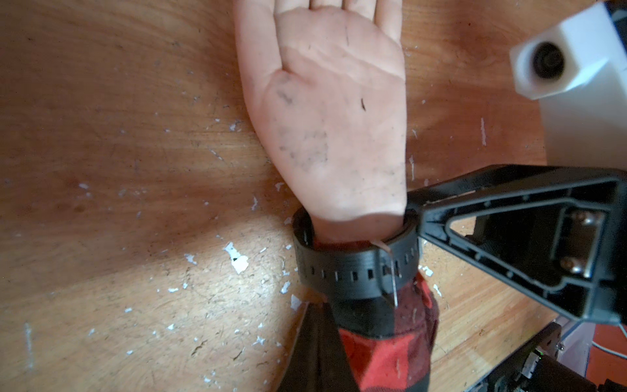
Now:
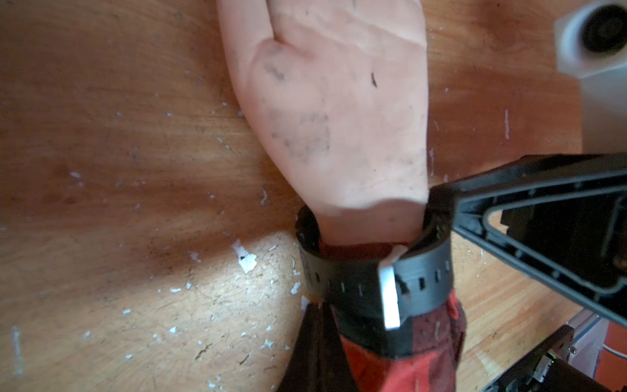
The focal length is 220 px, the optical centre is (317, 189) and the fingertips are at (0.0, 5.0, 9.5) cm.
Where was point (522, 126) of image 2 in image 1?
[498, 132]
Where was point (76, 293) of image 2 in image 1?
[83, 293]
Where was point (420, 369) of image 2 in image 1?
[401, 350]
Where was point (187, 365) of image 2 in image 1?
[184, 360]
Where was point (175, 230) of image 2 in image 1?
[173, 234]
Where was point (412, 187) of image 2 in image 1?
[394, 194]
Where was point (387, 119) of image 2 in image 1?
[374, 137]
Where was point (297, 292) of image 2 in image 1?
[287, 291]
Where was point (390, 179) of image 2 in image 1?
[376, 186]
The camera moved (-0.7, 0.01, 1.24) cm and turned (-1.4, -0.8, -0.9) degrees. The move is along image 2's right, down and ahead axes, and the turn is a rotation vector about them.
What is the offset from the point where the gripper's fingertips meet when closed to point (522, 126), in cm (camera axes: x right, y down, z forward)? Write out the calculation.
Same point in image 1: (498, 132)
Lens distortion: small
With the camera's turn undone = (498, 132) rotated by (1.4, 0.8, 0.9) degrees = (505, 128)
Disparity in x = 505 − 522 = -17 px
Pixels from centre = 505 − 317 = 188 px
Depth = (focal length × move right − pixels from centre × move ahead) / disparity = (220 × (-0.7) − 188 × 1.24) / (-17) = (-154 − 233.12) / (-17) = -387.12 / (-17) = 22.8 cm
Right of the camera ≈ 21.3 cm
Down from the camera ≈ -6.2 cm
From the fingertips = (right, down, depth) − fingertips = (21.3, -6.2, 22.8) − (0.0, 5.0, 9.5) = (21.3, -11.2, 13.3) cm
Between the fingers? no
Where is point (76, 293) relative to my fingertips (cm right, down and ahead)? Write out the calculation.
Same point in image 1: (83, 293)
Lens distortion: small
With the camera's turn undone = (83, 293) rotated by (1.4, 0.8, 0.9) degrees = (90, 281)
Disparity in x = 90 − 76 = 14 px
Pixels from centre = 90 − 317 = -227 px
Depth = (focal length × move right − pixels from centre × move ahead) / disparity = (220 × (-0.7) − (-227) × 1.24) / 14 = (-154 − (-281.48)) / 14 = 127.48 / 14 = 9.1 cm
Right of the camera ≈ -10.0 cm
Down from the camera ≈ 4.0 cm
From the fingertips = (right, down, depth) − fingertips = (-10.0, 4.0, 9.1) − (0.0, 5.0, 9.5) = (-10.0, -1.0, -0.4) cm
Between the fingers? no
